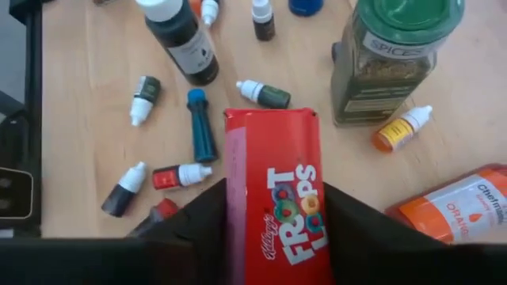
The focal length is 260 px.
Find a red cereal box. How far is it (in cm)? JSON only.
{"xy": [277, 236], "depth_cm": 7.4}
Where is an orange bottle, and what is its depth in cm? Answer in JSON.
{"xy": [458, 210], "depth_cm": 15.3}
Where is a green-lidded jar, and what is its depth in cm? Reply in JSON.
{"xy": [397, 32], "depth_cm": 11.3}
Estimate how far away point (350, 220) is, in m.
0.071
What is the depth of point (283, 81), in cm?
23.5
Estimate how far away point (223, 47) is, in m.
0.257
